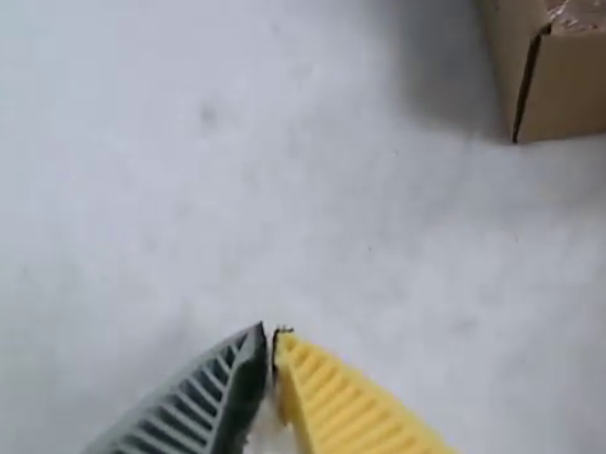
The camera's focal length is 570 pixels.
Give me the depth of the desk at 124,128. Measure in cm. 22.7 cm
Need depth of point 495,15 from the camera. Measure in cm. 18.9 cm
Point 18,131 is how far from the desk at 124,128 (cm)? 4.7 cm
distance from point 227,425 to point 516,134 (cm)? 13.3 cm
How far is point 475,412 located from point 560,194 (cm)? 7.3 cm
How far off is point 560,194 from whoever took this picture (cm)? 18.0 cm
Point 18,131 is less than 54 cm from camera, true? Yes
